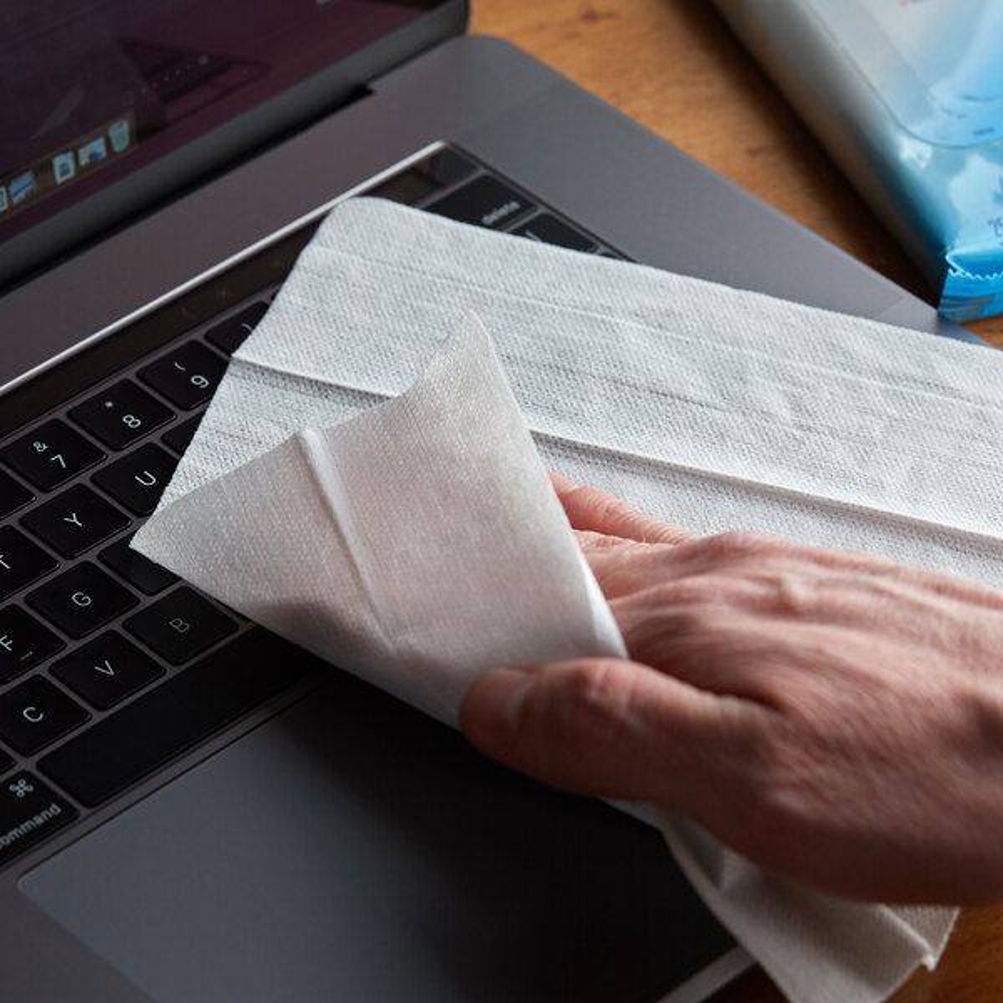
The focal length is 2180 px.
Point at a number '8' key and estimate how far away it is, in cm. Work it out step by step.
Location: (121, 415)
Opposite edges: (71, 417), (171, 412)
Apparent size = sqrt((171 - 71)^2 + (417 - 412)^2) = 100 px
Physical size ≈ 1.8 cm
Distance = focal length * physical size / apparent size = 2180 * 1.8 / 100 = 39.2 cm
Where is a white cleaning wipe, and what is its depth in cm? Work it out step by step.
Location: (400, 540)
Opposite edges: (146, 524), (580, 554)
Apparent size = sqrt((580 - 146)^2 + (554 - 524)^2) = 435 px
Physical size ≈ 6.8 cm
Distance = focal length * physical size / apparent size = 2180 * 6.8 / 435 = 34.1 cm
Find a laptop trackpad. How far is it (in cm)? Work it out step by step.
Location: (376, 876)
Opposite edges: (25, 876), (697, 901)
Apparent size = sqrt((697 - 25)^2 + (901 - 876)^2) = 672 px
Physical size ≈ 10.3 cm
Distance = focal length * physical size / apparent size = 2180 * 10.3 / 672 = 33.4 cm
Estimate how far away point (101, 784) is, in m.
0.345
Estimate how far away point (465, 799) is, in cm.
34.0
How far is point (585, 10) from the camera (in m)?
0.505
